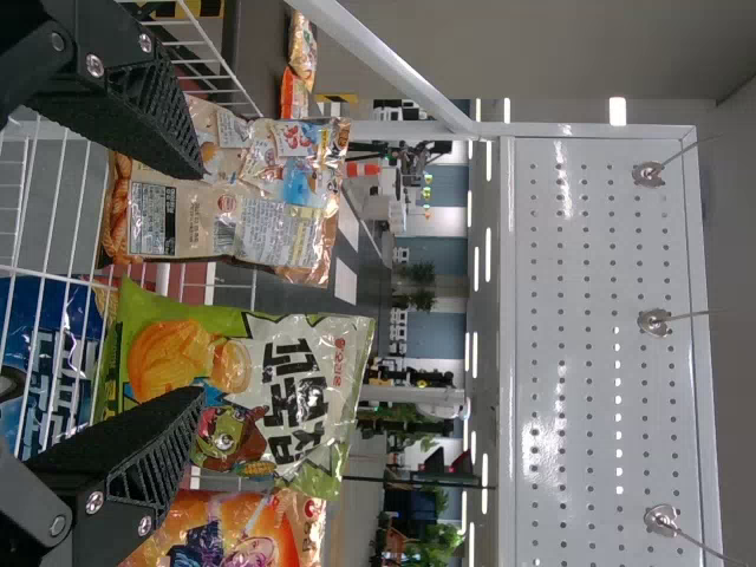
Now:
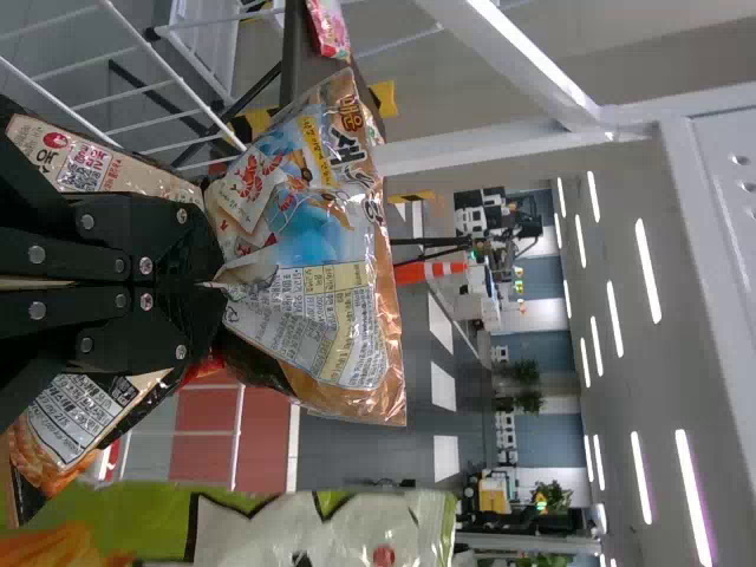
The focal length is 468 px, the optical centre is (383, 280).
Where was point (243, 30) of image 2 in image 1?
out of view
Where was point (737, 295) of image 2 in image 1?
[515, 236]
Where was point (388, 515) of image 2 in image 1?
[342, 325]
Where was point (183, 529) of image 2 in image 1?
[244, 327]
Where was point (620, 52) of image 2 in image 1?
out of view
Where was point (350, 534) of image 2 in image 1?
[324, 332]
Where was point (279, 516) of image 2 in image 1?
[291, 323]
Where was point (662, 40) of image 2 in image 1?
out of view
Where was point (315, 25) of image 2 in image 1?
out of view
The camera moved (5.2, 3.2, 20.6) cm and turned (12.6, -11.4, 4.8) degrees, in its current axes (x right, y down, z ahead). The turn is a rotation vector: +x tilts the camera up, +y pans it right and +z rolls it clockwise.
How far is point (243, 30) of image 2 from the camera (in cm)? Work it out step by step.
Match in image 1: out of view, so can't triangulate
Depth by eye ≈ 205.7 cm
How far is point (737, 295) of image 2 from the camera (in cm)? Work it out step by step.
Match in image 1: (515, 236)
Lens distortion: small
Without the rotation = (515, 236) rotated by (-12.6, 11.4, -4.8) degrees = (623, 324)
Parallax in x = 623 − 737 = -114 px
Pixels from centre = 623 − 383 = 240 px
Depth = (focal length × move right − pixels from centre × move ahead) ÷ parallax = (468 × 5.2 − 240 × 20.6) ÷ (-114) = (2433.6 − 4944) ÷ (-114) = -2510.4 ÷ (-114) = 22.0 cm
